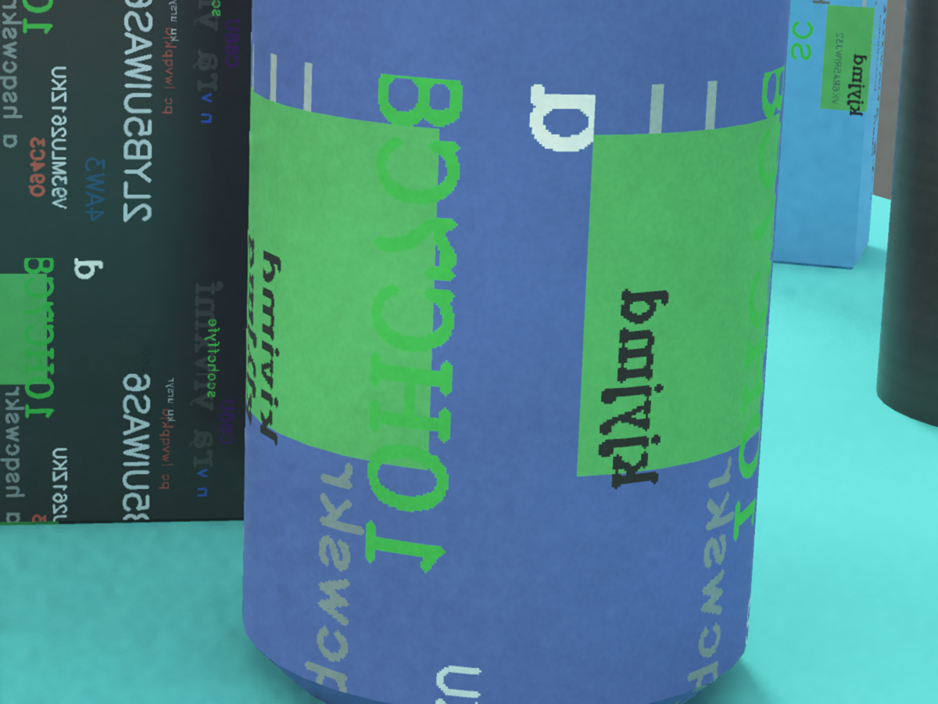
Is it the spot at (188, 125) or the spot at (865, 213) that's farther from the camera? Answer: the spot at (865, 213)
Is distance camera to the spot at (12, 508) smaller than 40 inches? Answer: yes
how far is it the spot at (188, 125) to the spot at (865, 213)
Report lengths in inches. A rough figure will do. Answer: 12 inches
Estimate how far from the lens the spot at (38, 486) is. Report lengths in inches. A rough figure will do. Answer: 17 inches
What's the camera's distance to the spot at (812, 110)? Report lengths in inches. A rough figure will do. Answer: 25 inches
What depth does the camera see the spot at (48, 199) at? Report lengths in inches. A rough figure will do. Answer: 16 inches
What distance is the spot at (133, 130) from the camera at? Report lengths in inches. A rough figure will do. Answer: 16 inches
